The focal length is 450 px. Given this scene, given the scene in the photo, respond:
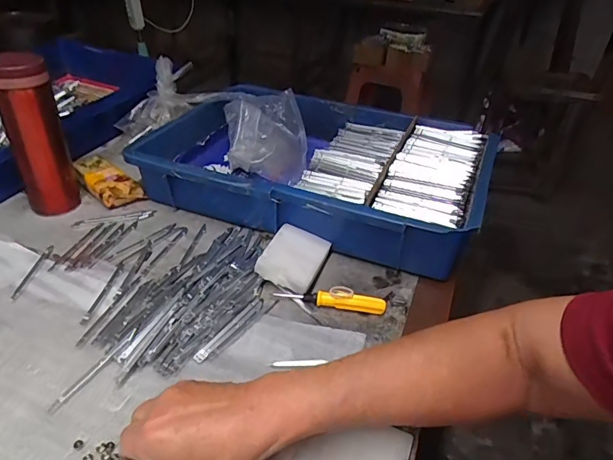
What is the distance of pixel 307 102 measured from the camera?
2.227 ft

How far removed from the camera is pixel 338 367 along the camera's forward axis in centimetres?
31.1

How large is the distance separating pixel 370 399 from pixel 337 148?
39.6 cm

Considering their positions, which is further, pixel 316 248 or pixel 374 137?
pixel 374 137

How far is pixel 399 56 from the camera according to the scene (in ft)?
4.894

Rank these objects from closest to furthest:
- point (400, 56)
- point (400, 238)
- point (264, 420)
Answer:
1. point (264, 420)
2. point (400, 238)
3. point (400, 56)

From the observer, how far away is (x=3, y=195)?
0.557 metres

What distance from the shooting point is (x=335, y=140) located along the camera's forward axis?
0.651 metres

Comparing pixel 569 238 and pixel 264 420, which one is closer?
pixel 264 420

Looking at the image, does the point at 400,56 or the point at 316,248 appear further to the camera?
the point at 400,56

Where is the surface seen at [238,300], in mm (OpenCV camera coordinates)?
(-67, 70, 449)

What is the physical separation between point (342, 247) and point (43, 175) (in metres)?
0.363

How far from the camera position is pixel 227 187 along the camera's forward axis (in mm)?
511

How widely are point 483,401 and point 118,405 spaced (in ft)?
0.907

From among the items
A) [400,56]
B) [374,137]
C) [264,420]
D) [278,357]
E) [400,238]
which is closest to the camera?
[264,420]

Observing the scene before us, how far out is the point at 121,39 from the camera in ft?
6.087

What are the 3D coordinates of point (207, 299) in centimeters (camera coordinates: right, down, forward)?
(-9.7, 6.8, 44.3)

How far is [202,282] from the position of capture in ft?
1.505

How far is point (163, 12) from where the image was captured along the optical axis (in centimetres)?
173.2

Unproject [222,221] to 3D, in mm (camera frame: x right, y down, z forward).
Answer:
(-105, -10, 563)

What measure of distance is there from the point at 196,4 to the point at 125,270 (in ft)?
5.133

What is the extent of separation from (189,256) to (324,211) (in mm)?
163

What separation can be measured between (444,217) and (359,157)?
0.565 feet
